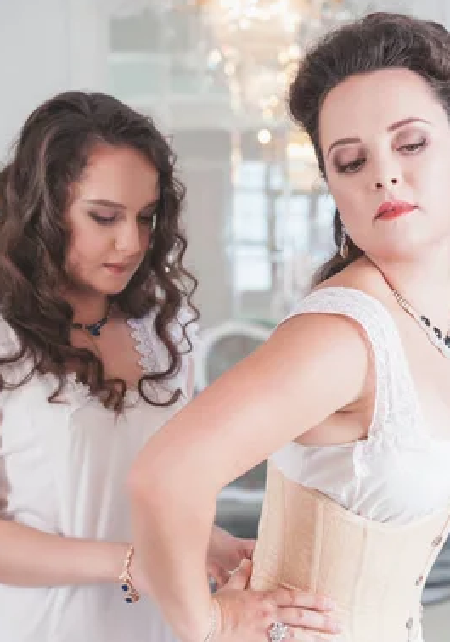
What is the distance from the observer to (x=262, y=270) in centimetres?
716

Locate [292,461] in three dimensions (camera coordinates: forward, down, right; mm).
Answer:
(1201, 156, 76)

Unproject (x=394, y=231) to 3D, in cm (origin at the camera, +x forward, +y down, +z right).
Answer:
(122, -10, 19)

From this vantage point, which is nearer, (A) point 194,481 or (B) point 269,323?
(A) point 194,481

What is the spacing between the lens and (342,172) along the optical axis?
4.10 ft

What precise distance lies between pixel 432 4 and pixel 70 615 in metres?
6.06

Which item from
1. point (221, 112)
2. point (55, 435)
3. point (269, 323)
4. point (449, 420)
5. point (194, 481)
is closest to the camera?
point (194, 481)

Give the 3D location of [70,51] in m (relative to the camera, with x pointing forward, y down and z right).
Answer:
(7.03, -1.70, -0.98)

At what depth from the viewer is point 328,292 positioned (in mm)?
1162

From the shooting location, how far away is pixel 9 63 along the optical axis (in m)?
7.03

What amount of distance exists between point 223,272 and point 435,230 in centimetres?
589

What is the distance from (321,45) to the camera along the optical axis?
4.19ft

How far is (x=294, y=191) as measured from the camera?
715 cm

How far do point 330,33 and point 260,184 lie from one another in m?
5.85

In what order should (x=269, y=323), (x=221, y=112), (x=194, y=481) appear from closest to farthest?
1. (x=194, y=481)
2. (x=269, y=323)
3. (x=221, y=112)

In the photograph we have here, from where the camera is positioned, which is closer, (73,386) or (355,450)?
(355,450)

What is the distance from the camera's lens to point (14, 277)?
5.14 ft

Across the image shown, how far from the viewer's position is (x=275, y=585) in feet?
4.24

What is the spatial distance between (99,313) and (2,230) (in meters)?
0.22

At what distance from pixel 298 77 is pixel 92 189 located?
40 cm

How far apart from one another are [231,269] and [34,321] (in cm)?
559

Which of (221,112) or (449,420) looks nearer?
(449,420)

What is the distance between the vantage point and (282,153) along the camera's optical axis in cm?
710
